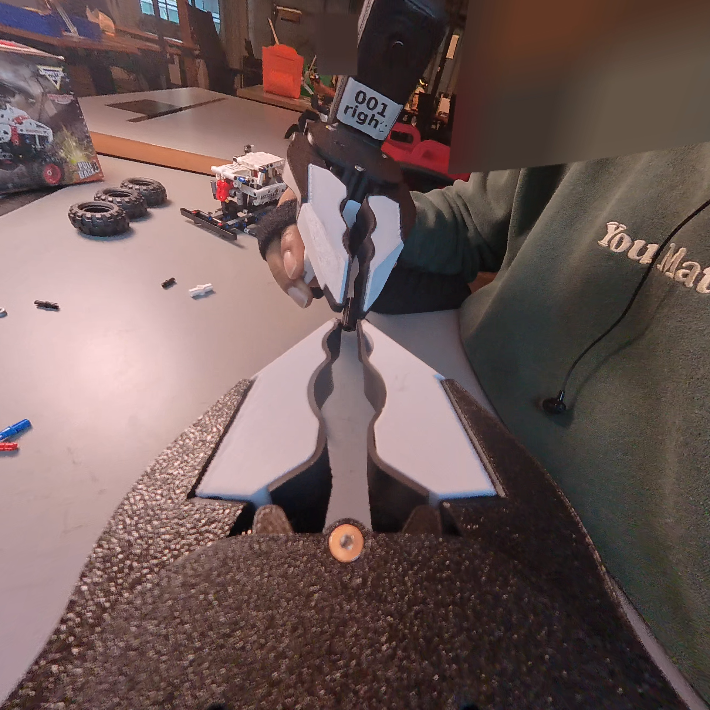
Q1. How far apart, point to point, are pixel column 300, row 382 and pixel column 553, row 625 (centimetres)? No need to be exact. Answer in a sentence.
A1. Pixel column 300, row 382 and pixel column 553, row 625 sit about 8 centimetres from each other.

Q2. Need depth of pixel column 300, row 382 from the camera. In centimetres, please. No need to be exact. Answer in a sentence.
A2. The distance between the lens and pixel column 300, row 382 is 10 centimetres.

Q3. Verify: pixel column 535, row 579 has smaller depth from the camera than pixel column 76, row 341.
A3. yes

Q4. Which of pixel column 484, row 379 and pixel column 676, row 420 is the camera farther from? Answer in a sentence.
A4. Between pixel column 676, row 420 and pixel column 484, row 379, the one that lies farther from the camera is pixel column 484, row 379.

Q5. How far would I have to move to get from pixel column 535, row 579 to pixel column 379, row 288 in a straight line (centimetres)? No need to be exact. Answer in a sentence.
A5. Going straight from pixel column 535, row 579 to pixel column 379, row 288 covers 14 centimetres.

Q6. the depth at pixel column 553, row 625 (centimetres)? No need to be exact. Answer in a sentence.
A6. From where the picture was taken, pixel column 553, row 625 is about 4 centimetres away.

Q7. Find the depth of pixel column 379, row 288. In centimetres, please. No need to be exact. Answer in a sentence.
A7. The camera sees pixel column 379, row 288 at a depth of 16 centimetres.

